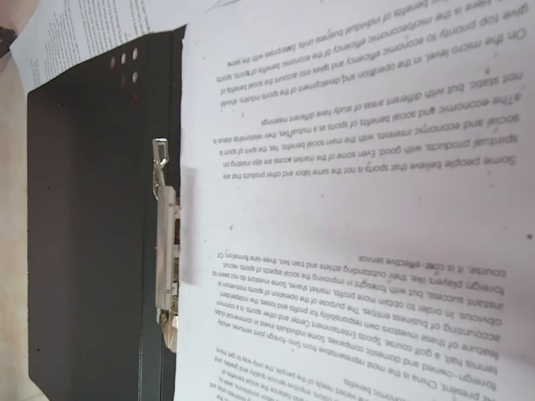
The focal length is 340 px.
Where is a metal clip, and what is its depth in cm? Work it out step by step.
Pixel: (169, 212)
Edge pixels: (164, 138), (169, 349)
Apparent span = √((169 - 164)² + (349 - 138)²) = 211 px
True span ≈ 13.1 cm
Depth = focal length · true span / apparent span = 340 · 13.1 / 211 = 21.1 cm
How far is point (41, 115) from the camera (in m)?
0.345
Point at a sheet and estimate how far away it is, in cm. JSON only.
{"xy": [422, 104], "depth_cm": 13.1}
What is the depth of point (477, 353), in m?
0.124
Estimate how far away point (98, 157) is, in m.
0.277
